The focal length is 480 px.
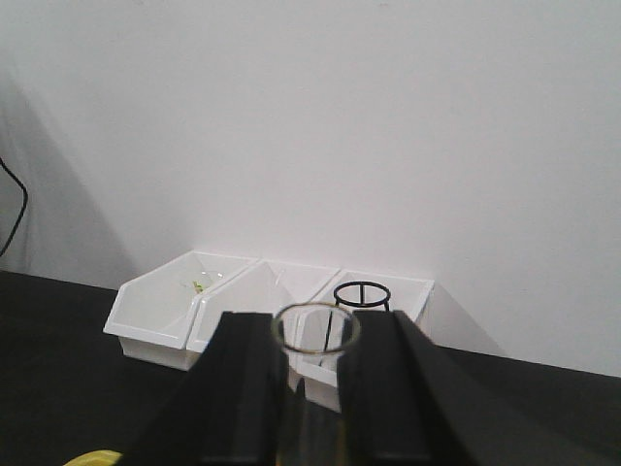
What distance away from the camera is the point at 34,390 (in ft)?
2.34

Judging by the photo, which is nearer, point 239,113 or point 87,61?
point 239,113

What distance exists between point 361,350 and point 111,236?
1.04m

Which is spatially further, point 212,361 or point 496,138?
point 496,138

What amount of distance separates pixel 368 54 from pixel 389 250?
313 millimetres

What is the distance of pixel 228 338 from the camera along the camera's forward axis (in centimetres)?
10.1

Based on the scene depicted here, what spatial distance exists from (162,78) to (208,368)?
88.5 cm

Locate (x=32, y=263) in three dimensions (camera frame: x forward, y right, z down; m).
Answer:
(1.170, -0.674, 0.113)

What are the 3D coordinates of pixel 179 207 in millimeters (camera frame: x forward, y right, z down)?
(948, -258, -20)

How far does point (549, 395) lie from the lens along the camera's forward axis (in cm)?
65.9

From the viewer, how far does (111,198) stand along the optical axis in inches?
40.00

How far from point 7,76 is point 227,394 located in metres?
1.21

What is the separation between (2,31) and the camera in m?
1.02

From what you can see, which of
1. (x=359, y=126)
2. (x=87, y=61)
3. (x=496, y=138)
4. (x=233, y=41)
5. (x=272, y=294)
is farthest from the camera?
(x=87, y=61)

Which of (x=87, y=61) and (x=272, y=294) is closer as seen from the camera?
(x=272, y=294)

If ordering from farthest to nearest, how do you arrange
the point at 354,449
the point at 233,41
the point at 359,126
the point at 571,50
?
the point at 233,41, the point at 359,126, the point at 571,50, the point at 354,449

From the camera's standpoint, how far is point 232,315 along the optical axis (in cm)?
11.4

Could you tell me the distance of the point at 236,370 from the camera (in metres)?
0.09

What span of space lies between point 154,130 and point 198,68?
0.16 metres

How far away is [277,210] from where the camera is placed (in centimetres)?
86.2

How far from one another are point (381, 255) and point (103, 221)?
61.8cm

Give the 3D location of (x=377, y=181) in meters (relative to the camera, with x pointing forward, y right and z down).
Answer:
(0.773, 0.109, -0.058)

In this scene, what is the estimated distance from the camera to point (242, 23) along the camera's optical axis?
2.625 feet
